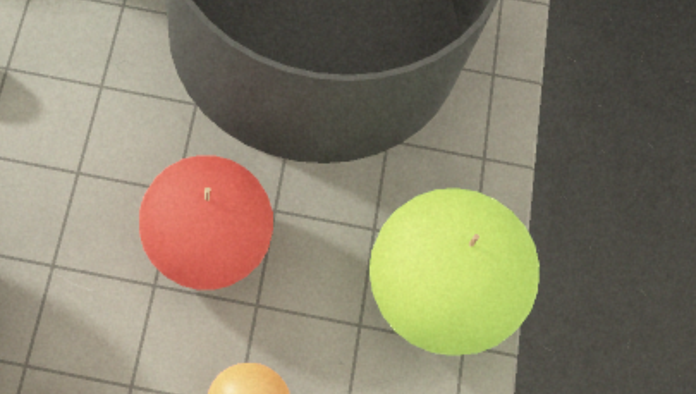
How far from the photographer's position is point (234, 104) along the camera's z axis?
564 millimetres

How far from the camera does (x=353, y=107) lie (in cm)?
54.1

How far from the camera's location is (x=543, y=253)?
4.600ft

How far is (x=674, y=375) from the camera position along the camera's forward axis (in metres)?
1.36

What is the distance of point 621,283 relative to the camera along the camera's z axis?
140.0 cm

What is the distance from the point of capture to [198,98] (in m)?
0.59
